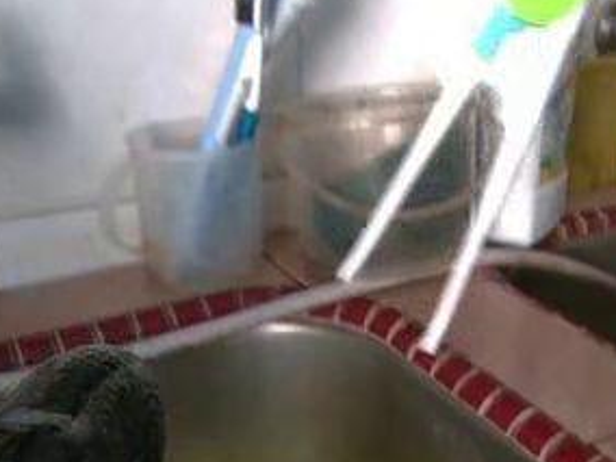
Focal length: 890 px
distance point (257, 408) to point (155, 328) (millimeters)	73
more distant: point (614, 68) or point (155, 328)	point (614, 68)
Euclidean distance point (614, 68) to point (231, 345) (millimeters)	353
point (231, 345) camera depth (millimeters)	457
Euclidean distance point (545, 267) to point (532, 374) (millimeters)	152
distance from camera to point (532, 374) (millimeters)	394
